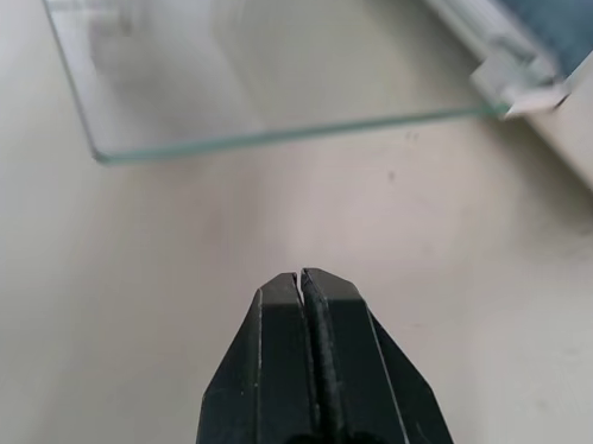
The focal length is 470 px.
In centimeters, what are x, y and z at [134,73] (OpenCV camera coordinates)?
(-6.0, -5.6, 17.6)

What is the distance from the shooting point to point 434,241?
0.159 metres

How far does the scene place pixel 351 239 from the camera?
151 millimetres

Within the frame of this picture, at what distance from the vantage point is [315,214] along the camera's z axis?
0.504ft

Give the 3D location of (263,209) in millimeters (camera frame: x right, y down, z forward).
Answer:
(-11, -4, 149)

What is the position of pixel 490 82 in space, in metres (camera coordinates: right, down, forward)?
(0.072, -0.052, 0.179)

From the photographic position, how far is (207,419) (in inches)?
2.31

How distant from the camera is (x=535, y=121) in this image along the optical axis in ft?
0.572

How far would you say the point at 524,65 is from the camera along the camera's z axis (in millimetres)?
170

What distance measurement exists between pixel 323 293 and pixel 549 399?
0.310 ft

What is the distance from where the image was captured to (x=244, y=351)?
0.067 metres

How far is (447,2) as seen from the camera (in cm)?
18.7

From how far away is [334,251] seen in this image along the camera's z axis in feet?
0.478
